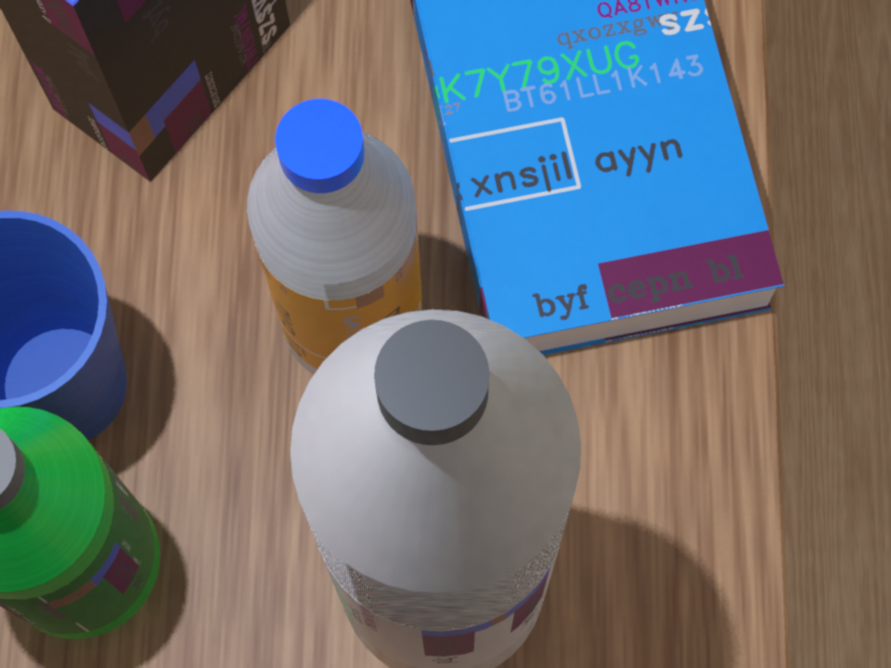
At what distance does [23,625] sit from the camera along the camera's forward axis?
0.744m

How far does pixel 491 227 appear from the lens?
76.2cm

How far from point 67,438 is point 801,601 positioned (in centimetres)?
108.9

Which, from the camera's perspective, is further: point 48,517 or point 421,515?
point 48,517

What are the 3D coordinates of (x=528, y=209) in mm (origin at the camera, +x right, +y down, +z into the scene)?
(36, -55, 765)

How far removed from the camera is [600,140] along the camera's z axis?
0.774 meters

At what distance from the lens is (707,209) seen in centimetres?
76.4

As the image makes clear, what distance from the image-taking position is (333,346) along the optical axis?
2.364 feet

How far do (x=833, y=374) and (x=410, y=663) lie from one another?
1.049 meters

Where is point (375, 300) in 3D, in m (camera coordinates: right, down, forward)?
(-0.027, -0.013, 0.676)

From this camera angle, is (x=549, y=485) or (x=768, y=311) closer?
(x=549, y=485)

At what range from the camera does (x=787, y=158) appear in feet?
5.675

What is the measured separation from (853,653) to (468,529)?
116.9 centimetres

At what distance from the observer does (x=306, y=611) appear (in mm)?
745

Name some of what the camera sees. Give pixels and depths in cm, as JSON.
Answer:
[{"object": "cup", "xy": [57, 326], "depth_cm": 77.7}]

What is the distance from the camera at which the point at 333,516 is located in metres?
0.509

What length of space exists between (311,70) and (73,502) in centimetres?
28.1

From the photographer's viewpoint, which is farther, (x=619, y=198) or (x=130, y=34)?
(x=619, y=198)
